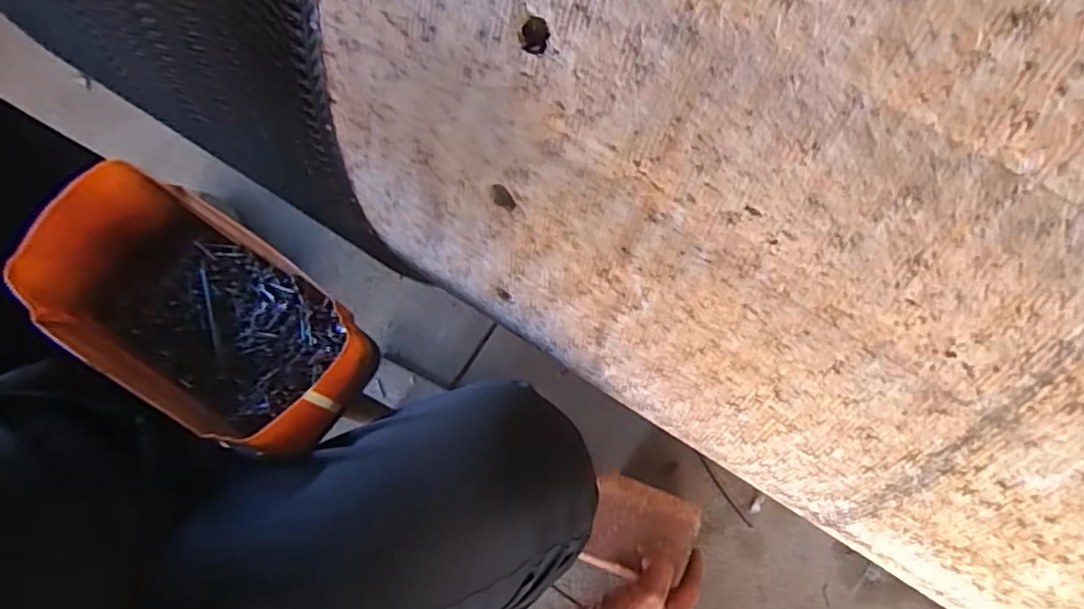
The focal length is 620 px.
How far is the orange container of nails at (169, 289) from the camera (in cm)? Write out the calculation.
Opposite edges: (41, 211), (346, 414)
Actual size ≈ 25.0 cm
Size in the image = √((346 - 41)² + (414 - 211)²) = 366 px
Distance from the camera = focal length · actual size / size in the image = 620 · 25.0 / 366 = 42.3 cm
